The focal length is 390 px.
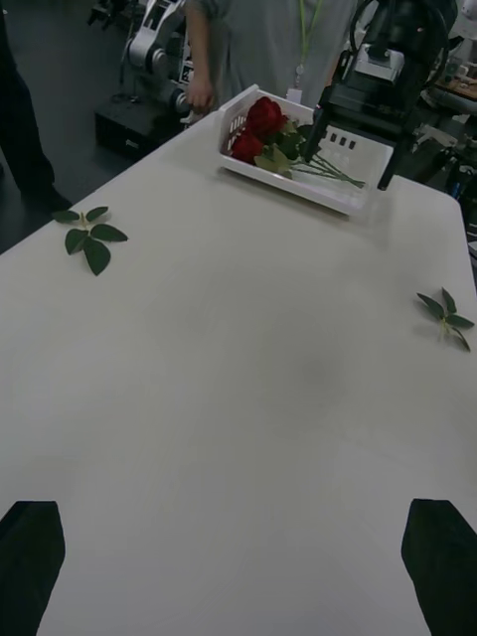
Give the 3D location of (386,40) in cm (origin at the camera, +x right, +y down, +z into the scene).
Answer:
(14.9, -27.7, 38.3)

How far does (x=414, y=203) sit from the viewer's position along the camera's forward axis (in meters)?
0.966

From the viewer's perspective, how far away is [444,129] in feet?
12.123

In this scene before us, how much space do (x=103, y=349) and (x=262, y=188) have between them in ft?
1.757

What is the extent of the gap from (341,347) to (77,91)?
123.89 inches

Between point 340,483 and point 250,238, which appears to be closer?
point 340,483

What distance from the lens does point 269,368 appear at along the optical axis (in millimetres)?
507

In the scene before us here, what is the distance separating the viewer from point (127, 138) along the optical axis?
2.273 meters

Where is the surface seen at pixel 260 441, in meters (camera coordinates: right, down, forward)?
(0.027, 0.137, 0.433)

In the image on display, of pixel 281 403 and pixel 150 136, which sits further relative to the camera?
pixel 150 136

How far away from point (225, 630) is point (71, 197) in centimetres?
203.6

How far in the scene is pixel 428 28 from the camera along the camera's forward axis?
39.3 cm

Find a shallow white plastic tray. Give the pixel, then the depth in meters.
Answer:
(337,195), 0.889 meters

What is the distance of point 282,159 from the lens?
0.861 metres

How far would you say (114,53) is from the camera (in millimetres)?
3621

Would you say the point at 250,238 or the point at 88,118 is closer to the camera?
the point at 250,238

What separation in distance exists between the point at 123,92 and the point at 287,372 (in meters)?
3.078

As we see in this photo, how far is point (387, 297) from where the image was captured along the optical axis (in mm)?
671
